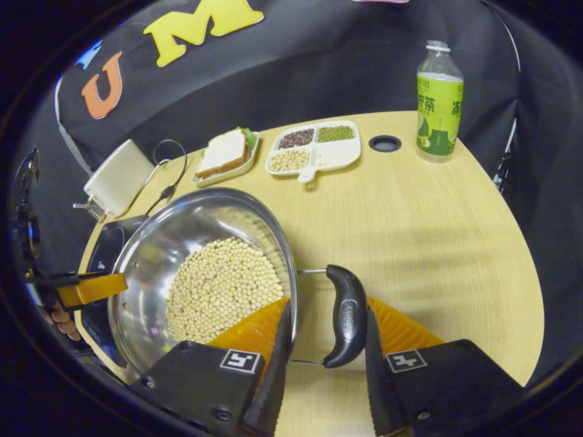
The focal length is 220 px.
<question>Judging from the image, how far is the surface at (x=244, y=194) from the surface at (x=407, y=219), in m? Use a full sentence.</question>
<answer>The actual distance between the surface at (x=244, y=194) and the surface at (x=407, y=219) is close to 0.178 metres.</answer>
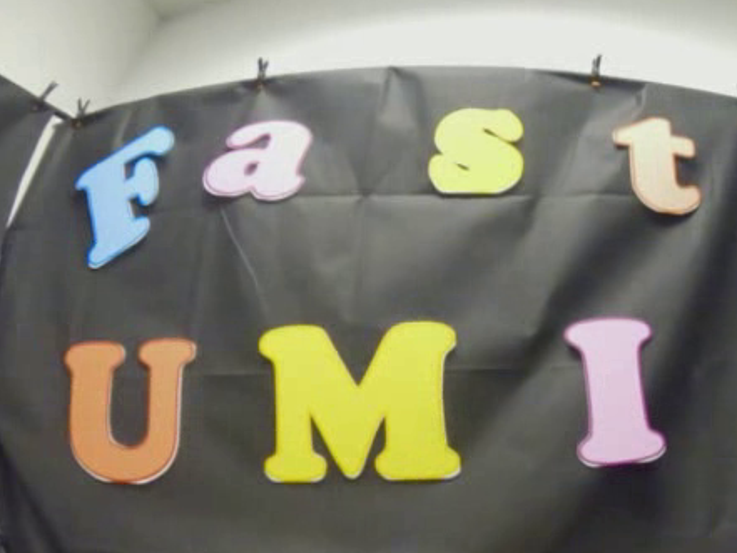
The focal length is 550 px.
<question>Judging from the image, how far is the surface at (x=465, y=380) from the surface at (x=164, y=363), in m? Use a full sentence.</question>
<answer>The actual distance between the surface at (x=465, y=380) and the surface at (x=164, y=363) is close to 0.591 metres.</answer>
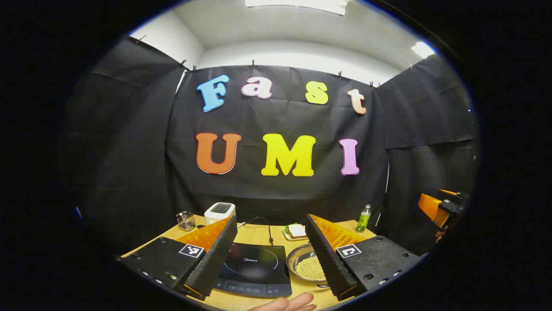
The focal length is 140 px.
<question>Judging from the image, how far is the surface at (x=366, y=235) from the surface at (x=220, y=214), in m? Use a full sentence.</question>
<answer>The actual distance between the surface at (x=366, y=235) and the surface at (x=220, y=214) is close to 0.734 metres.</answer>
